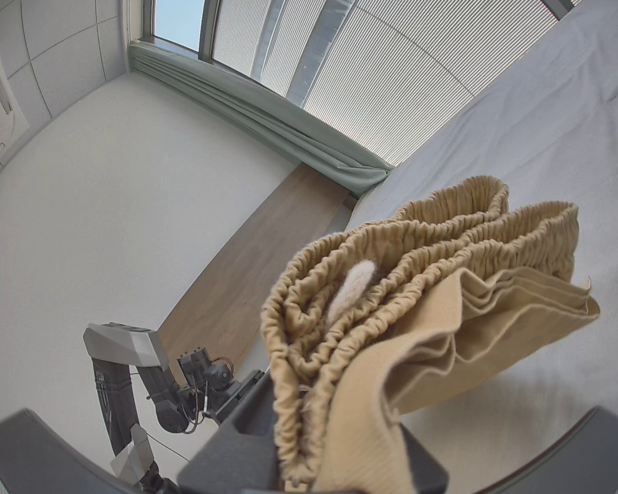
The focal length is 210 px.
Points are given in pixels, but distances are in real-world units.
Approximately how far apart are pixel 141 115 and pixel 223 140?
0.74 meters

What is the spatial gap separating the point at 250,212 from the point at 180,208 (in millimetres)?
396

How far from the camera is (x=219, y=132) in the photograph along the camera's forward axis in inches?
51.63

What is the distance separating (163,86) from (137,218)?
1.37 meters

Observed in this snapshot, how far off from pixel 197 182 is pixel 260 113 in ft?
1.94

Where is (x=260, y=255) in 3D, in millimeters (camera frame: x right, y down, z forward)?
(-247, 42, 1041)

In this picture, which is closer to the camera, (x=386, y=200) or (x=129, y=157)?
(x=386, y=200)

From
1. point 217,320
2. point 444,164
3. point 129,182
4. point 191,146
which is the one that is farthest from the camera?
point 191,146

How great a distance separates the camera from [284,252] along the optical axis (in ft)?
3.57

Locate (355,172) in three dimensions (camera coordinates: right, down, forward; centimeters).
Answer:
(28.0, -44.9, 118.7)

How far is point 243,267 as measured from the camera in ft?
3.24

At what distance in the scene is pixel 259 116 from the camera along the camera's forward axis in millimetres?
1174

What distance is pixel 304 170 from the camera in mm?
1349

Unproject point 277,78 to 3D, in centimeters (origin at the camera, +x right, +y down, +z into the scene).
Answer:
(-20.1, -107.7, 110.0)

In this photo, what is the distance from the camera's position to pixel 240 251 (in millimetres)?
1015

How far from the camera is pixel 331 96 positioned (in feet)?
3.42

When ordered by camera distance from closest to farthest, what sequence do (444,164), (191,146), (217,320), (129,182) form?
1. (444,164)
2. (217,320)
3. (129,182)
4. (191,146)

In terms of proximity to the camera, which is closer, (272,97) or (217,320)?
(217,320)

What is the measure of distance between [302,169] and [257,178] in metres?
0.31

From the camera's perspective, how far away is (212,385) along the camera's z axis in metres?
0.26

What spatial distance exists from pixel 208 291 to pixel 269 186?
738 mm

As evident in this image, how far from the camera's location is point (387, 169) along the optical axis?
3.803 ft

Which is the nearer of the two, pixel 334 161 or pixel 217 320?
pixel 217 320
